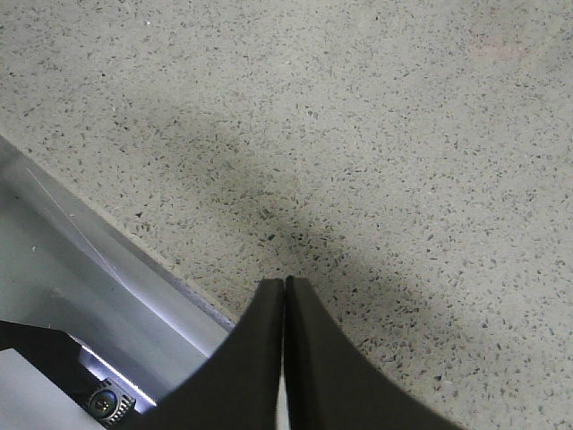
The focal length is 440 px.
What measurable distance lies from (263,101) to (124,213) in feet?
0.333

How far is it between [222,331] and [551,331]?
16.3 centimetres

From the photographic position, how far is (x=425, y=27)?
0.298 metres

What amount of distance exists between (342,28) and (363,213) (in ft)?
0.433

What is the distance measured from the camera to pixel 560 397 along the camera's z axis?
0.677ft

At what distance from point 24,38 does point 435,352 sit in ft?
0.934

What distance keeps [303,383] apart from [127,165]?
0.194 m

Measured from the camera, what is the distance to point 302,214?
23.4cm

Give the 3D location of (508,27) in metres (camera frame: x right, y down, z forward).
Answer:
(0.154, -0.121, 0.305)

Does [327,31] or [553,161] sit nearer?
[553,161]

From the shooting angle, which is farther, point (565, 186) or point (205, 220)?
point (565, 186)

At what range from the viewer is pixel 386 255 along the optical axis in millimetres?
228

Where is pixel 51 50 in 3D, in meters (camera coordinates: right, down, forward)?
(-0.136, -0.090, 0.261)

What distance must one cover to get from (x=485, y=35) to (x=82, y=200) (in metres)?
0.273

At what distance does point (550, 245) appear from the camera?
238mm

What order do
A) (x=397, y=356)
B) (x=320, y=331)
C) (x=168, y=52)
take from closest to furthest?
(x=320, y=331) < (x=397, y=356) < (x=168, y=52)

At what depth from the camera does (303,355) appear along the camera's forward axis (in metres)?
0.078

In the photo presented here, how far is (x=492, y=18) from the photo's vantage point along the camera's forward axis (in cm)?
30.7

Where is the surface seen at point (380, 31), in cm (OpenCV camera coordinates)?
(6.4, -11.4, 29.2)

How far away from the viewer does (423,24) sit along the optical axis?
29.9 cm

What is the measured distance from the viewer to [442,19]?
0.302 m

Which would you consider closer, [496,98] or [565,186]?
[565,186]

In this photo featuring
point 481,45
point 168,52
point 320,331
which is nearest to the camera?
point 320,331
